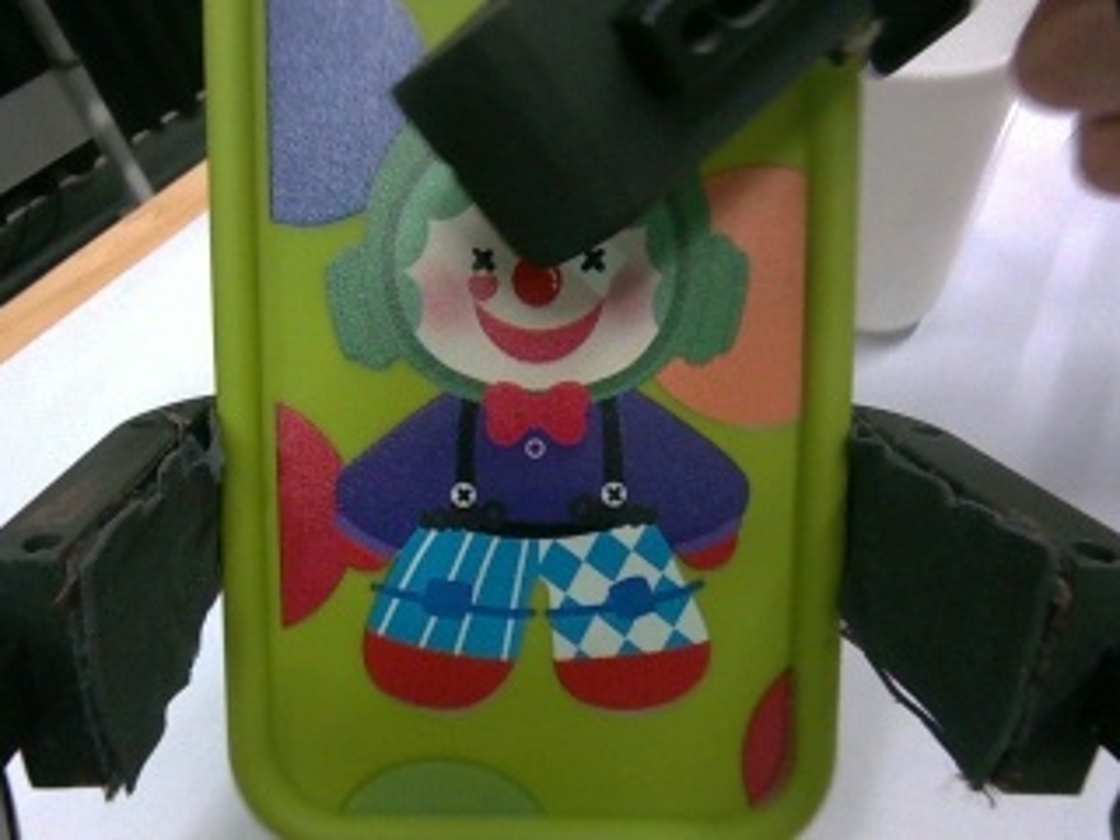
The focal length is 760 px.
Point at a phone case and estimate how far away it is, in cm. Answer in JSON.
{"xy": [537, 463], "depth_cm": 8.4}
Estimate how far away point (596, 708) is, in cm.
8.5
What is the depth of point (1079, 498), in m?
0.20
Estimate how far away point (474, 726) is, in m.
0.09
